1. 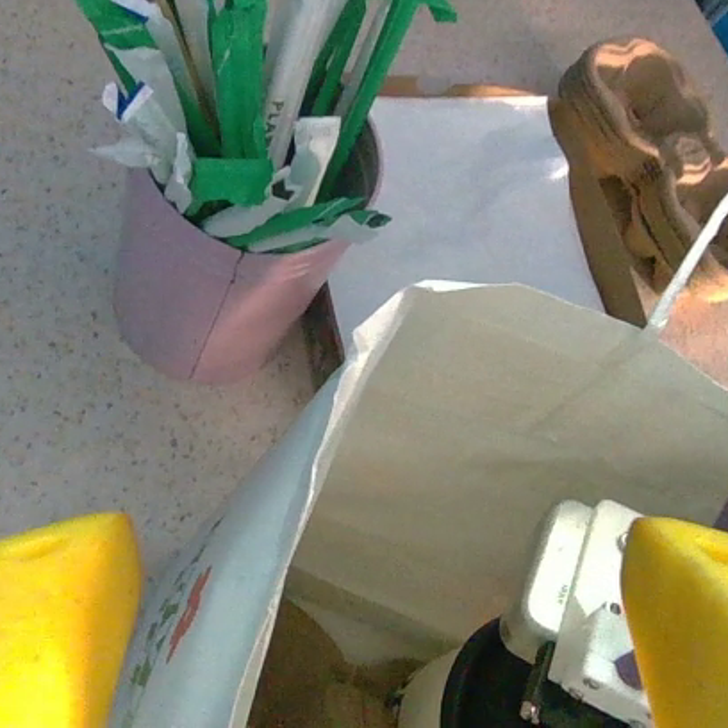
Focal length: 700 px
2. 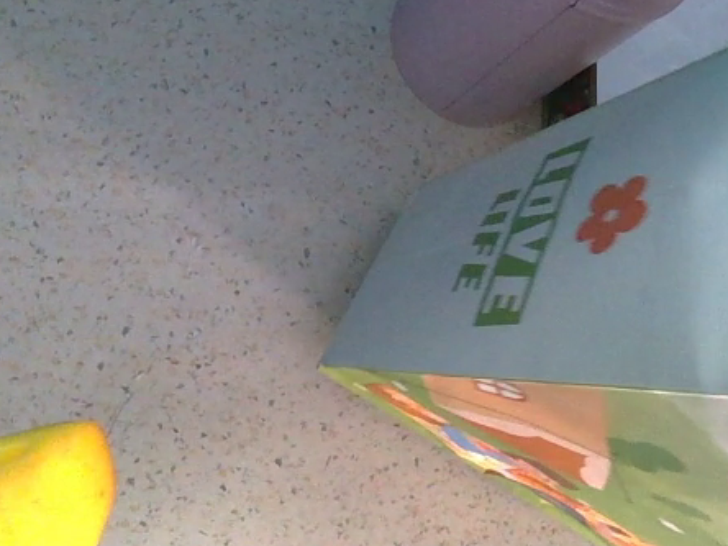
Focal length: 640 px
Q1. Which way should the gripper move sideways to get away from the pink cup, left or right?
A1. left

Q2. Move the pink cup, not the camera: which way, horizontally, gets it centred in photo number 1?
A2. right

